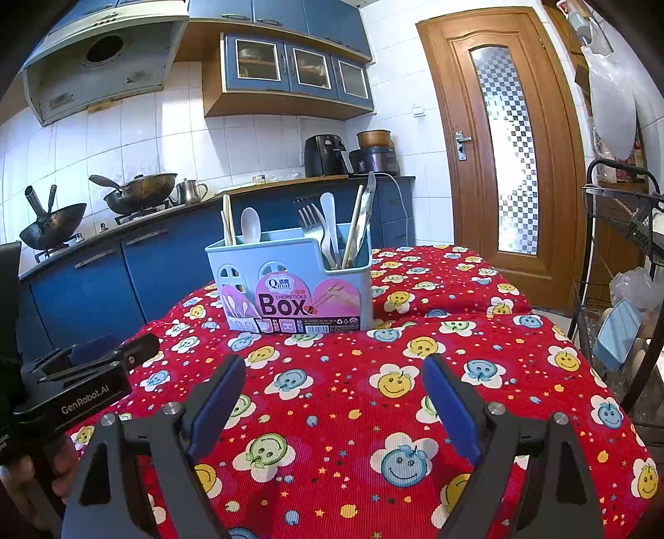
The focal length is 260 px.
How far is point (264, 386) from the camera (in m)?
0.202
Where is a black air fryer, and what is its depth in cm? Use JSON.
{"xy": [323, 158], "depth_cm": 125.9}
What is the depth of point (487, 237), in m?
1.292
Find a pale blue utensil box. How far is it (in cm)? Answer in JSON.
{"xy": [240, 264], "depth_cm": 26.5}
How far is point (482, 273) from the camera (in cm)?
35.6
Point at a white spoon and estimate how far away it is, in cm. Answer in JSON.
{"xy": [250, 223], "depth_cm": 30.4}
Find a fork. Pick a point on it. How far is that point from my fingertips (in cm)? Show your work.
Where the fingertips would meet: pixel (335, 358), depth ≈ 12.9 cm
Fork: pixel (314, 227), depth ≈ 29.2 cm
Forward = object depth - fingertip depth = 29.2 - 12.9 = 16.3 cm
Right of the fingertips ≈ -2.2 cm
Down from the fingertips ≈ -10.7 cm
Total distance = sqrt(forward^2 + right^2 + down^2) = sqrt(16.3^2 + (-2.2)^2 + (-10.7)^2) = 19.6 cm
